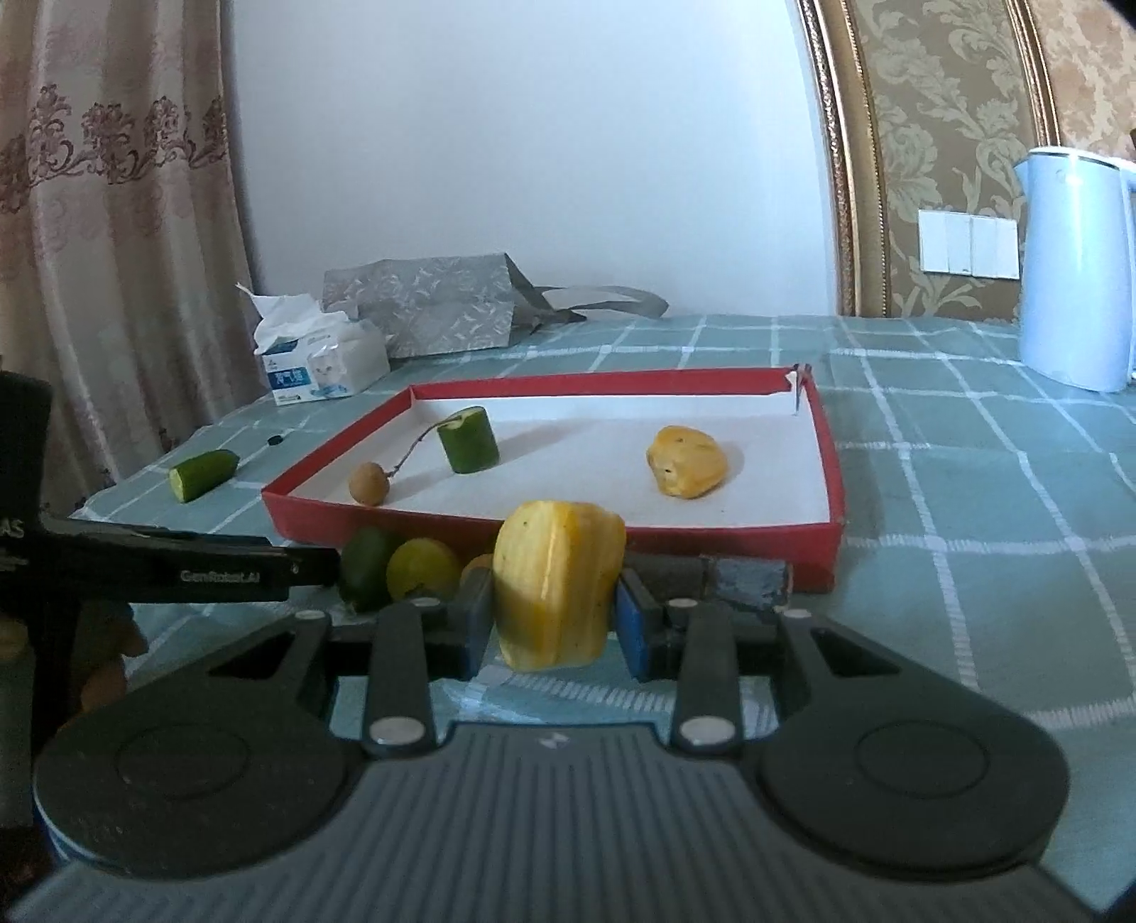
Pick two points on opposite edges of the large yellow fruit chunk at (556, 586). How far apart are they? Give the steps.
Actual size ≈ 4.1 cm
Edges: (550, 667), (563, 502)
Size in pixels = √((563 − 550)² + (667 − 502)²) = 166 px
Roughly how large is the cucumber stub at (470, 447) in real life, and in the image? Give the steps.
Actual size ≈ 4.1 cm
Edges: (458, 411), (478, 470)
Size in pixels = √((478 − 458)² + (470 − 411)²) = 62 px
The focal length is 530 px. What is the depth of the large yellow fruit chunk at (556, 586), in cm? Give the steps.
Depth = focal length × actual size / size in pixels = 530 × 4.1 / 166 = 13.1 cm
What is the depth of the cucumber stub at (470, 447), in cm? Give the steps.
Depth = focal length × actual size / size in pixels = 530 × 4.1 / 62 = 35.0 cm
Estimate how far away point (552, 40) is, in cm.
70.9
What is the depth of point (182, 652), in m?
0.211
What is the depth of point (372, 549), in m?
0.239
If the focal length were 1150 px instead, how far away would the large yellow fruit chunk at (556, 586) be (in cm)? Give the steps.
Depth = focal length × actual size / size in pixels = 1150 × 4.1 / 166 = 28.4 cm
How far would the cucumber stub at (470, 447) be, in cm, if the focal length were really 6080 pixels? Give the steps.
Depth = focal length × actual size / size in pixels = 6080 × 4.1 / 62 = 402.1 cm
